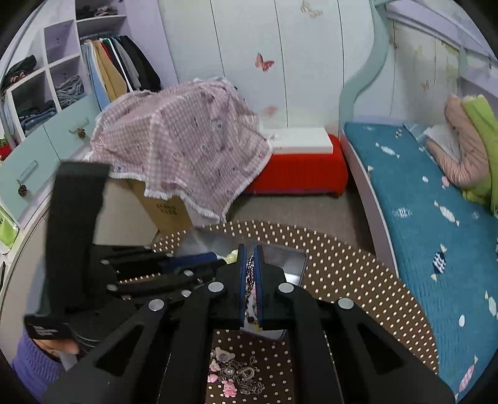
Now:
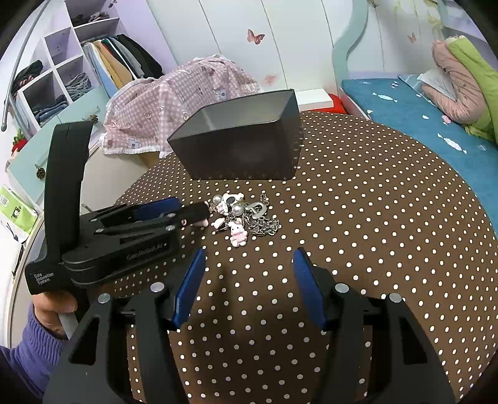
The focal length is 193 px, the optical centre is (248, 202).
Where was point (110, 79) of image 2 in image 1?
[104, 88]
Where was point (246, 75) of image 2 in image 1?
[247, 107]
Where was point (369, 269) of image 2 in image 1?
out of view
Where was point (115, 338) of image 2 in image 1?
on the gripper
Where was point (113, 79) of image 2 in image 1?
[107, 88]
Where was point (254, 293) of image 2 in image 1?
out of view
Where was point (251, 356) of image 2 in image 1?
out of view
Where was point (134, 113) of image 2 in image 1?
[122, 138]
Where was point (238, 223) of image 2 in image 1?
[229, 382]
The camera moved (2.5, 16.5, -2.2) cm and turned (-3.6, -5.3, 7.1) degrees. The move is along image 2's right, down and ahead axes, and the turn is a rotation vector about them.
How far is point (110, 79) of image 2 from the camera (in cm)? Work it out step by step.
Match in image 1: (104, 88)
Lens distortion: too large to triangulate
Depth by eye ≈ 72.5 cm
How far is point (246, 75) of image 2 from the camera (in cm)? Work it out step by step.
Match in image 1: (247, 107)
Lens distortion: too large to triangulate
Depth by eye ≈ 99.8 cm
